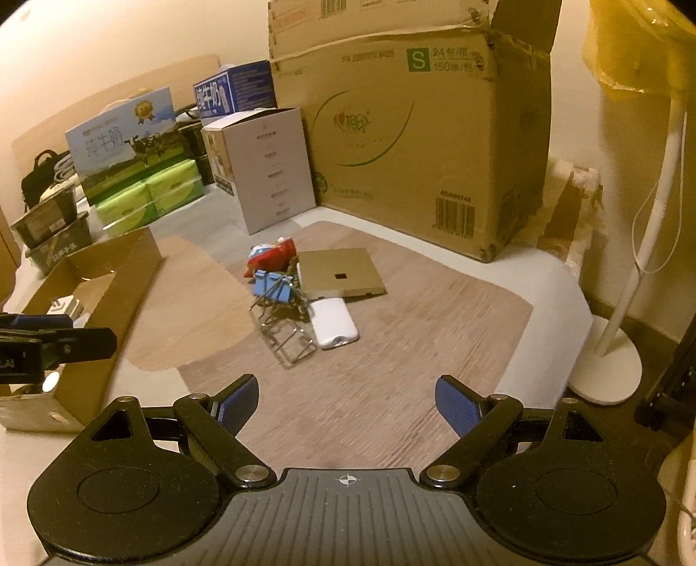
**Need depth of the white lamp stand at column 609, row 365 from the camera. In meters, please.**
Its depth is about 0.693 m.

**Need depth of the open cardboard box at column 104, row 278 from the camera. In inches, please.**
Roughly 18.5 in from the viewpoint.

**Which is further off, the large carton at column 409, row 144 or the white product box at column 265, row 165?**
The white product box, by depth.

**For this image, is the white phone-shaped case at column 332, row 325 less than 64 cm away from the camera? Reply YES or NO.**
YES

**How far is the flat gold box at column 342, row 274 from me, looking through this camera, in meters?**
Roughly 0.367 m from the viewpoint.

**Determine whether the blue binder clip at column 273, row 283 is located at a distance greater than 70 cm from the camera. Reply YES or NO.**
NO

